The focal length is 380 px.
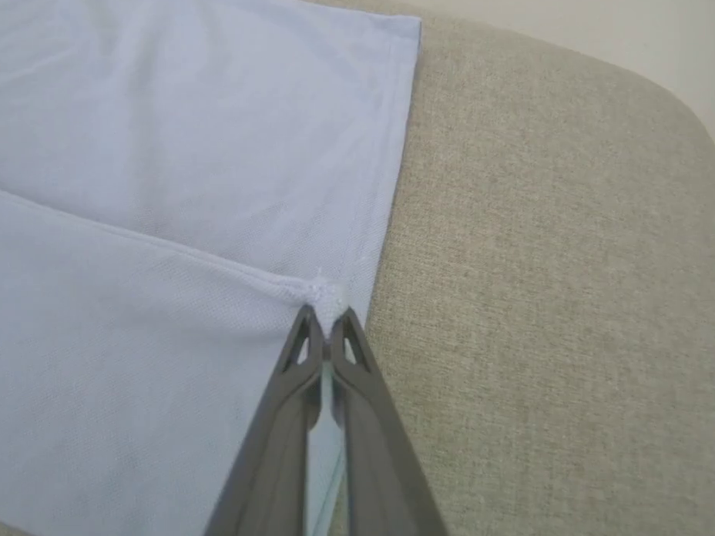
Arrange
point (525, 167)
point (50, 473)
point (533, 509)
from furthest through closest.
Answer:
1. point (525, 167)
2. point (533, 509)
3. point (50, 473)

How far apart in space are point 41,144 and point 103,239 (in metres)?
0.068

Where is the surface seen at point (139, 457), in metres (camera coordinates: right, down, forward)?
(-0.073, 0.063, 0.117)

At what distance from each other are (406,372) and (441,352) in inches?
0.72

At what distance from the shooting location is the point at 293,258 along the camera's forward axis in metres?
0.162

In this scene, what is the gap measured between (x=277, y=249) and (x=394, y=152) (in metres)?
0.085

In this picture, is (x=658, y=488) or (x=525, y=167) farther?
(x=525, y=167)

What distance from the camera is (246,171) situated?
7.08 inches

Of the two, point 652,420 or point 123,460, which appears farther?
point 652,420

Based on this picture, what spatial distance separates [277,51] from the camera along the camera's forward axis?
0.763ft

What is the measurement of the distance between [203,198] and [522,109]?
20.4 cm

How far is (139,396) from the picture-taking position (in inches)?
4.92

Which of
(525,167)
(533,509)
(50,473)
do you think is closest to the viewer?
(50,473)

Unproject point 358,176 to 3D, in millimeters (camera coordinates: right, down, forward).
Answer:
(0, -45, 192)

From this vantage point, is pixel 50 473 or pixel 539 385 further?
pixel 539 385

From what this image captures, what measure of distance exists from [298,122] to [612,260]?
7.06 inches

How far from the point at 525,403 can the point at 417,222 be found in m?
0.092

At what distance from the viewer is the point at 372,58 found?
243mm

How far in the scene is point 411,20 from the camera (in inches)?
10.33

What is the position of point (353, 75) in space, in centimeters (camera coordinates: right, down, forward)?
(-0.3, -11.4, 23.2)

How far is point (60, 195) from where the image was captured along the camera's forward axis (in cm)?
15.4

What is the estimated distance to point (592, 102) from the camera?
10.99 inches

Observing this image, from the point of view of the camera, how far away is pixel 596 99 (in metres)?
0.283
